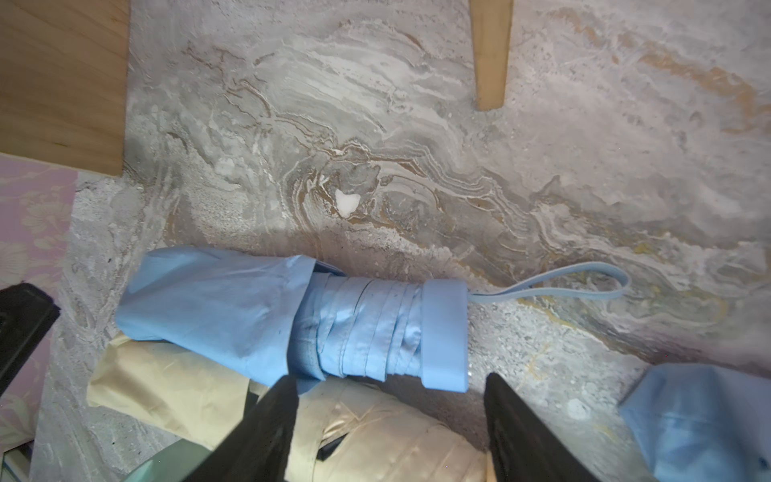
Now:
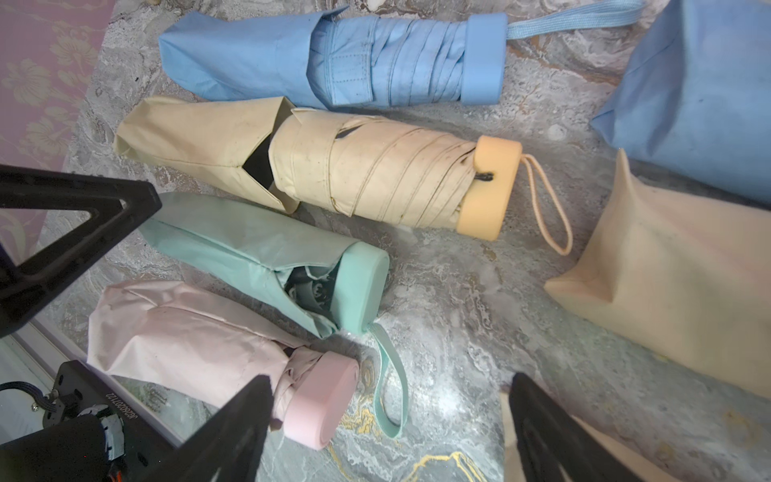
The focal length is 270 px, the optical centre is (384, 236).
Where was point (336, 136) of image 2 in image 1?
[317, 455]
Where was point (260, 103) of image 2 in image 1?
[226, 380]
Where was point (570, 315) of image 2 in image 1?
out of view
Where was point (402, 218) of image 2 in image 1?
out of view
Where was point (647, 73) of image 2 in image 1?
[699, 448]
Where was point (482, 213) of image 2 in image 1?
out of view
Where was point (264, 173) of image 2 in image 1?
hidden
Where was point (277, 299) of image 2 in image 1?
out of view
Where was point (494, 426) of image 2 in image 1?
out of view
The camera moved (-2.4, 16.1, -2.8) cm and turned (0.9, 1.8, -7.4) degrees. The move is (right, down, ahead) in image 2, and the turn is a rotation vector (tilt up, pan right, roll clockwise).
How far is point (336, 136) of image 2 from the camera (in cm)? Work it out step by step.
Same point in image 1: (317, 455)
Lens distortion: small, but non-square pixels can throw off triangulation
Estimated depth ≈ 16.7 cm
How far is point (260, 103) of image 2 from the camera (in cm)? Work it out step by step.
Same point in image 1: (226, 380)
Lens distortion: small, but non-square pixels can throw off triangulation
Estimated depth ≈ 19.3 cm
